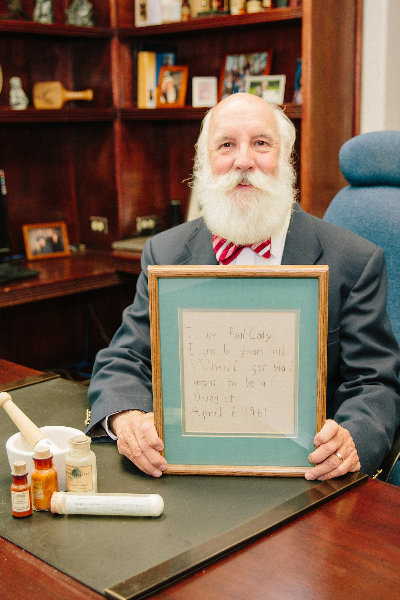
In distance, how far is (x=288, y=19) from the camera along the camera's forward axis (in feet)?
8.79

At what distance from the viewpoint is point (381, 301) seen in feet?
4.47

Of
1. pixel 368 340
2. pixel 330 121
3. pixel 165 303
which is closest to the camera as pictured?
pixel 165 303

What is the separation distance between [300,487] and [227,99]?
90cm

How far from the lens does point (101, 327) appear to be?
3.68 m

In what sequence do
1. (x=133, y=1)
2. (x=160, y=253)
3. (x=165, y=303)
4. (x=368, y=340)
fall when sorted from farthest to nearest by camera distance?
(x=133, y=1) → (x=160, y=253) → (x=368, y=340) → (x=165, y=303)

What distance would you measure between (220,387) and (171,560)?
270 mm

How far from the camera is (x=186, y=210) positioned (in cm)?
363

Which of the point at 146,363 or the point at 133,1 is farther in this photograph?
the point at 133,1

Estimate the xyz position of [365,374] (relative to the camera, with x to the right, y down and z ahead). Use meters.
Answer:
(0.33, 0.15, 1.28)

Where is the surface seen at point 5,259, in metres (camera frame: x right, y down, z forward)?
(-1.01, -0.21, 3.32)

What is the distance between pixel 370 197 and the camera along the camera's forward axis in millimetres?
1664

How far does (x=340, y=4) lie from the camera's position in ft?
8.90

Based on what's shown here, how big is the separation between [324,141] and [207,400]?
204 cm

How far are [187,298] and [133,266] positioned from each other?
6.82 ft

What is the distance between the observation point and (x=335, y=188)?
2.87 m

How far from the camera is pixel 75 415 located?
49.8 inches

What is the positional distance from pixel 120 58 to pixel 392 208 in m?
2.14

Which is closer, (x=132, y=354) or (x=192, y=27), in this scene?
(x=132, y=354)

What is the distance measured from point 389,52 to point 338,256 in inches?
72.1

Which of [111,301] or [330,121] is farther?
[111,301]

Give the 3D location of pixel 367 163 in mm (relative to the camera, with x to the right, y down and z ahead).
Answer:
(433, -354, 1664)

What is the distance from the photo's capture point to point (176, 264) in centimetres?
152
